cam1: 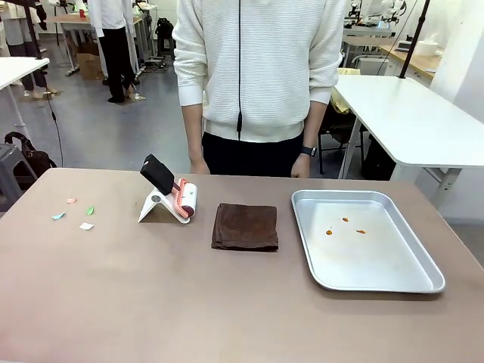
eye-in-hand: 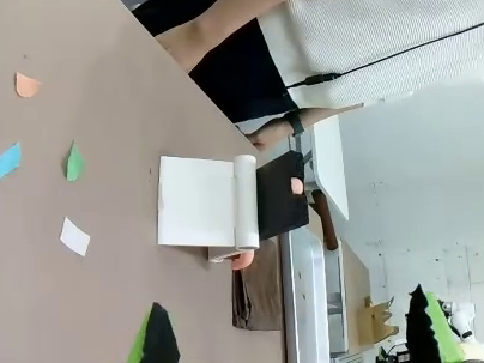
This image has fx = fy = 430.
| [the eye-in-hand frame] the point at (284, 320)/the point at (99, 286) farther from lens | point at (284, 320) |
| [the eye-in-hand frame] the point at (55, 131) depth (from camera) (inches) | 13 |
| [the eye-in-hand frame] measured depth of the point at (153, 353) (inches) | 5 |
